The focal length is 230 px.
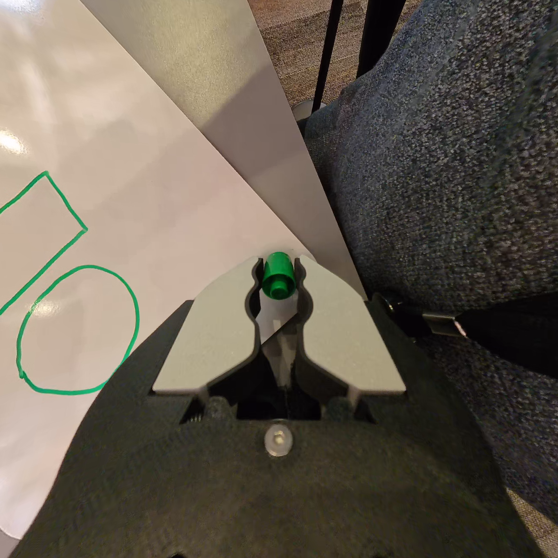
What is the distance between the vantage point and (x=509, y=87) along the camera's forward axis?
0.07 meters

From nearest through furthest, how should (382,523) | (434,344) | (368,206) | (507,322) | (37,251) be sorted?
1. (382,523)
2. (507,322)
3. (434,344)
4. (368,206)
5. (37,251)

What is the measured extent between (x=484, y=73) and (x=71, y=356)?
22.7cm

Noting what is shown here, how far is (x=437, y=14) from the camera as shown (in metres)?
0.10

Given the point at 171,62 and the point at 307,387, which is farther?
the point at 171,62

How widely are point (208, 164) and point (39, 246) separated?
0.12 meters

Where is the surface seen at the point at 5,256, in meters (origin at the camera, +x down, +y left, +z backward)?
(-0.014, 0.170, -0.145)

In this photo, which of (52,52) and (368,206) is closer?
(368,206)

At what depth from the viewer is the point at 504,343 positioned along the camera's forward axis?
0.223 ft

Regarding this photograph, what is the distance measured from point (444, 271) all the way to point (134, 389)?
4.31 inches

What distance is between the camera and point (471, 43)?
0.08 meters

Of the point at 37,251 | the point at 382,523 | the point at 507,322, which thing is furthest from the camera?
the point at 37,251

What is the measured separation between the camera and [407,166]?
101mm

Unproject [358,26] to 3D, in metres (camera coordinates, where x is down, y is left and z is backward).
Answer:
(-1.131, -0.356, -1.048)

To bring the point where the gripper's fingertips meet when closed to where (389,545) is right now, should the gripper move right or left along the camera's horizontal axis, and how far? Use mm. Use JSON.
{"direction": "right", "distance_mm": 17}

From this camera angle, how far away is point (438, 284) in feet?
0.30

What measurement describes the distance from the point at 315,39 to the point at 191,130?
1317 millimetres

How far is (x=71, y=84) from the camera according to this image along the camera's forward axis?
0.525 feet

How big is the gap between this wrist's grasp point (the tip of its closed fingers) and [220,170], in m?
0.07

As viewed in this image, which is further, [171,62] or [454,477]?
[171,62]

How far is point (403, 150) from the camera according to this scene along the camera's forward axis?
3.95 inches

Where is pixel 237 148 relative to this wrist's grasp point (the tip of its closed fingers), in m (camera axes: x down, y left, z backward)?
(-0.077, 0.029, -0.014)

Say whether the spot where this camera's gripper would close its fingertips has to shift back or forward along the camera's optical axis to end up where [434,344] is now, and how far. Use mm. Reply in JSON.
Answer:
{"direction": "back", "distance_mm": 40}

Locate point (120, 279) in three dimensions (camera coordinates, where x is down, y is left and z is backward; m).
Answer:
(0.000, 0.098, -0.145)

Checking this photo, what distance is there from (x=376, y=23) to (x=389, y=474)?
1.510 ft

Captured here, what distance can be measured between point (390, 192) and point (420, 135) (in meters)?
0.02

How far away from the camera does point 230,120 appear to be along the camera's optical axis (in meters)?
0.16
